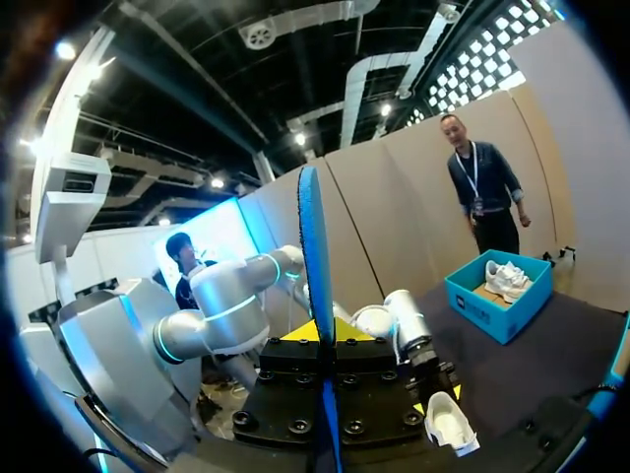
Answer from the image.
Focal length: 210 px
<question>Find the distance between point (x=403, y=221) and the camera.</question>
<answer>1.946 meters from the camera.</answer>
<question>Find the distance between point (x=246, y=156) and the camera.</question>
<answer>5.051 meters from the camera.</answer>
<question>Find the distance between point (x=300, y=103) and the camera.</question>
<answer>4.223 meters from the camera.</answer>
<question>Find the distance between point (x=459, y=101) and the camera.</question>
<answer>3.316 meters from the camera.</answer>
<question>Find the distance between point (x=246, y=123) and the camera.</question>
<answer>4.063 meters from the camera.</answer>
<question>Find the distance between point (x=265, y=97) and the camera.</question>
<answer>3.520 meters from the camera.</answer>
